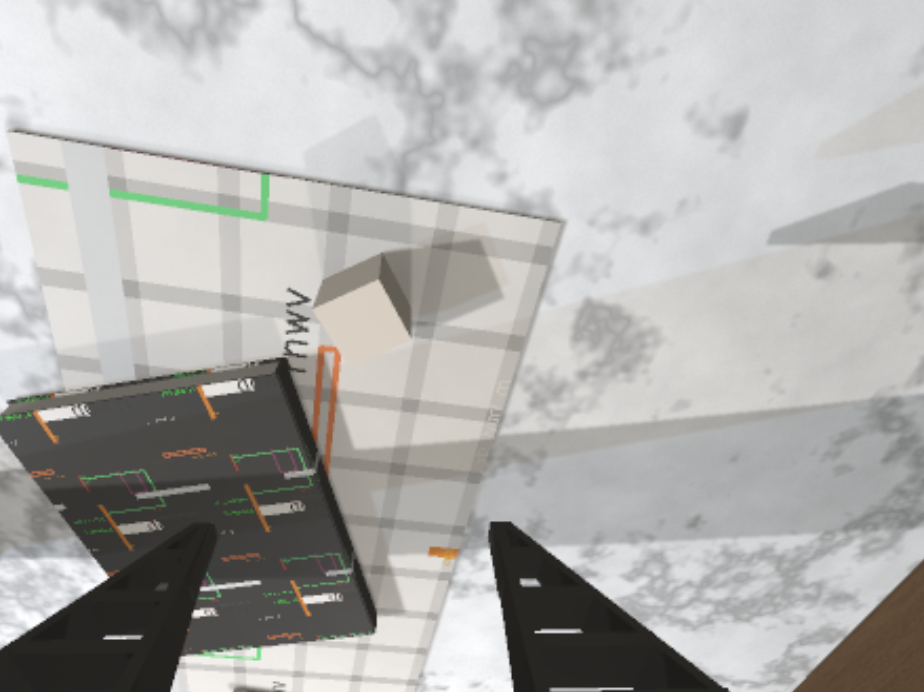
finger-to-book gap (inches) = 7.3
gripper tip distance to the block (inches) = 4.3
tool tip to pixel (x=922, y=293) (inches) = 11.9
